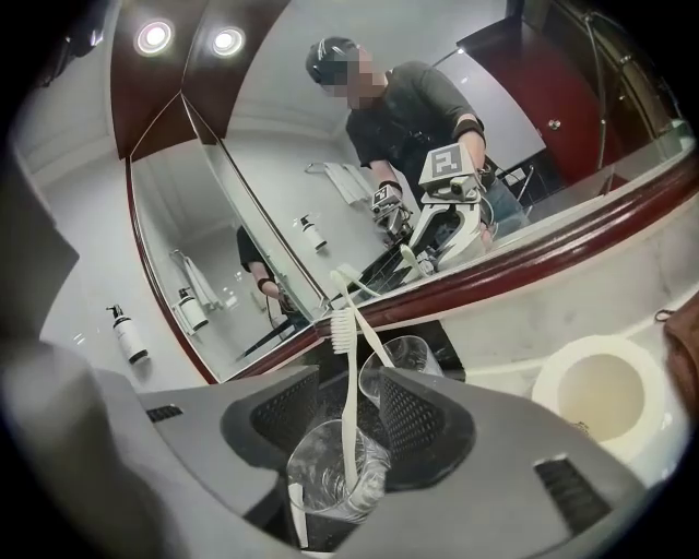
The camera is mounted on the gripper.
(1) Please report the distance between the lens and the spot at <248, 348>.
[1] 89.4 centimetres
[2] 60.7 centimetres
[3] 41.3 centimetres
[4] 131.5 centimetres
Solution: 4
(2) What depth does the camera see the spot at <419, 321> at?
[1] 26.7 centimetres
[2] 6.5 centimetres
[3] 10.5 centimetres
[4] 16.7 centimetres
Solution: 4
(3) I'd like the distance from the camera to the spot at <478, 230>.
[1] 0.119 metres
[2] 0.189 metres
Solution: 2
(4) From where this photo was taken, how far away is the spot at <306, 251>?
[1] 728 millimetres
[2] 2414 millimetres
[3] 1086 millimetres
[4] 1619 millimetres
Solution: 1
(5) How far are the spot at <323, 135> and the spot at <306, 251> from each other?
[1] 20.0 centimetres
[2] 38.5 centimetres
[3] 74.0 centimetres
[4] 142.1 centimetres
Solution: 4
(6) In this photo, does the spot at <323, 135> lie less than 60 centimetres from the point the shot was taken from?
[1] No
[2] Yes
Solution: 1
